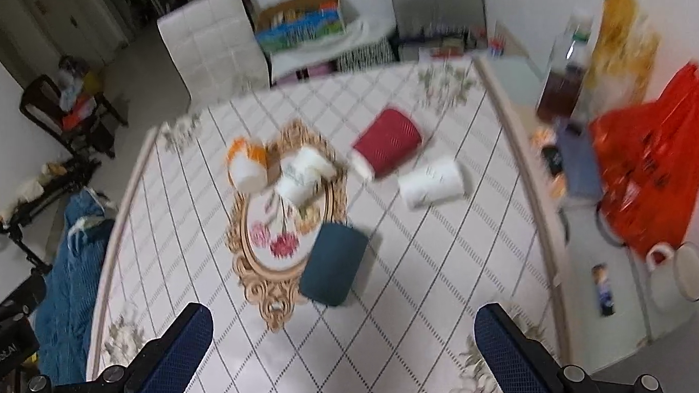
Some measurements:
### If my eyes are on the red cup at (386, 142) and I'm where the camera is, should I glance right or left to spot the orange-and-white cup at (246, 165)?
left

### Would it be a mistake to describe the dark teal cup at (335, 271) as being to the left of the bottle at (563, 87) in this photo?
no

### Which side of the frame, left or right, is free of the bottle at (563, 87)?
left

